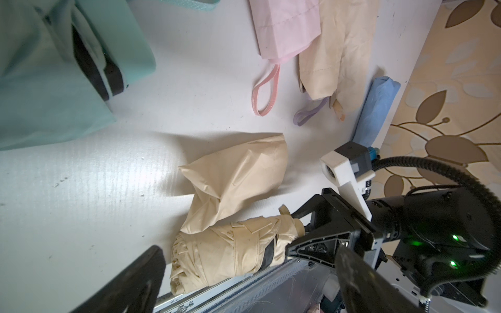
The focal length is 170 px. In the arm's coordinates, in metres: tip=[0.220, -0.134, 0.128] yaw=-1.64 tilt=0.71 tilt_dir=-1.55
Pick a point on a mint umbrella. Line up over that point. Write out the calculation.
Mint umbrella: at (54, 80)
Going straight down, the gripper lands at: (175, 172)
Gap right in the picture ≈ -0.057 m
Gap up in the picture ≈ 0.082 m
Picture right, in the arm's axes = (cos(yaw), sin(yaw)) = (cos(-1.64), sin(-1.64)) = (-0.069, -0.998)
Picture up, in the arm's axes = (-sin(yaw), cos(yaw)) = (0.998, -0.069)
Move = gap right × picture right + gap up × picture up = -0.057 × (-0.069, -0.998) + 0.082 × (0.998, -0.069) = (0.086, 0.051) m
Goal = tip + move = (0.220, -0.134) + (0.086, 0.051) = (0.306, -0.083) m
Distance to move = √(0.086² + 0.051²) = 0.100 m
Lined up before the move (within 0.02 m)? 0.100 ≥ 0.02, so no
